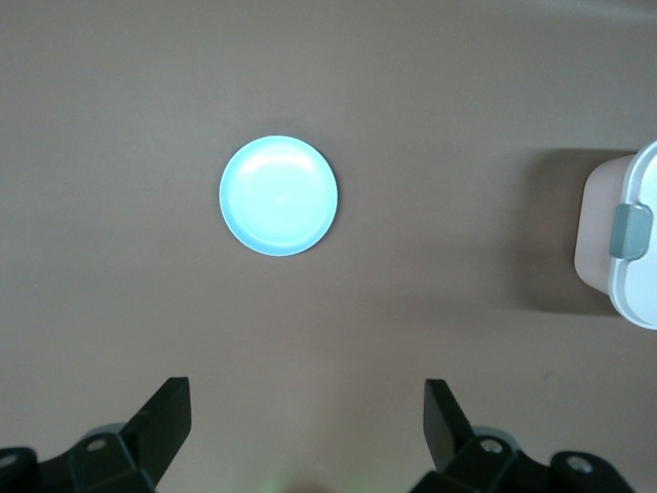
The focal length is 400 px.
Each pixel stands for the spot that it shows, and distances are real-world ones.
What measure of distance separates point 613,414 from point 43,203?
3.323 ft

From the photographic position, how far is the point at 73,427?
719mm

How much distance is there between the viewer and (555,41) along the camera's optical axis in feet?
1.889

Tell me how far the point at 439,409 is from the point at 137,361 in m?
0.692

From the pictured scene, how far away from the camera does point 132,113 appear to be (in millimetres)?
627

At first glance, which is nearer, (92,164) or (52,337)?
(92,164)

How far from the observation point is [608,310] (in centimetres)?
63.1

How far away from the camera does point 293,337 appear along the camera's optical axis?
669mm

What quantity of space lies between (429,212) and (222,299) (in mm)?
368

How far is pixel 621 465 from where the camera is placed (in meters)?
0.670

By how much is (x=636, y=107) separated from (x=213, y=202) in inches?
25.94

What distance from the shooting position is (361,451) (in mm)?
693

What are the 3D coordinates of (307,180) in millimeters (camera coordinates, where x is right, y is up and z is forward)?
(-38, 110, 620)

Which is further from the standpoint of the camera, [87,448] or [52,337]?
[52,337]

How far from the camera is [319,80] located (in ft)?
1.979

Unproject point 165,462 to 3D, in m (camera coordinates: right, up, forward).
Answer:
(-0.055, -0.071, 0.132)

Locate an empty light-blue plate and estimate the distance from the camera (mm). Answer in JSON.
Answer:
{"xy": [279, 196], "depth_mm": 627}

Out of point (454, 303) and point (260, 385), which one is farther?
point (260, 385)
